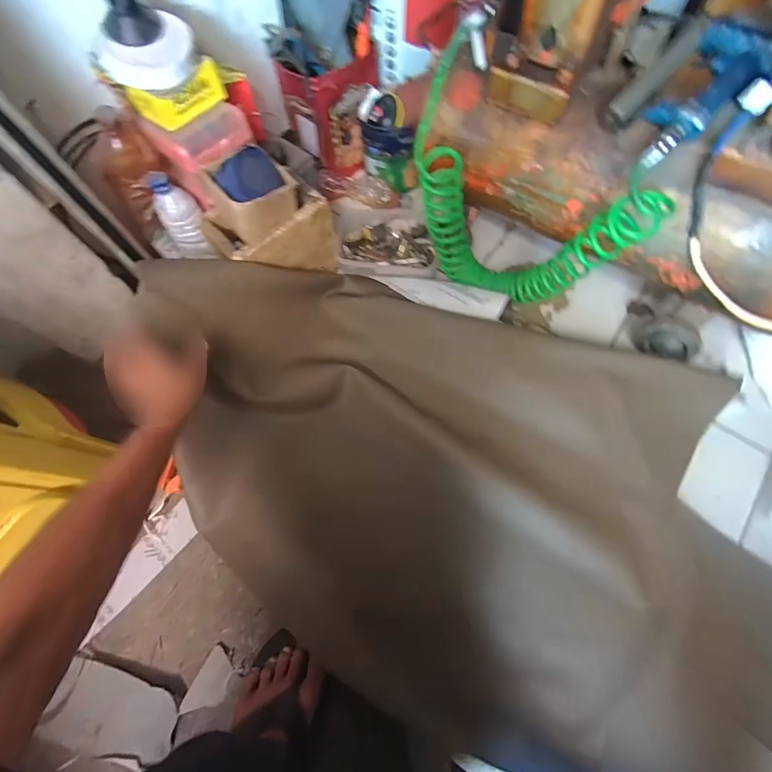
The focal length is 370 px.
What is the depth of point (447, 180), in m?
0.520
